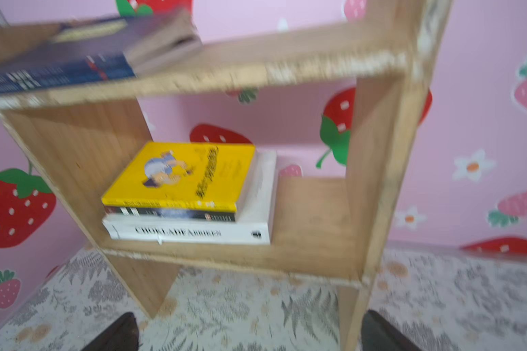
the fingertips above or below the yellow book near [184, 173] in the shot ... below
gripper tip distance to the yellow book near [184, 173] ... 0.299m
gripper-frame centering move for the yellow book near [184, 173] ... 0.099m left, 0.046m down
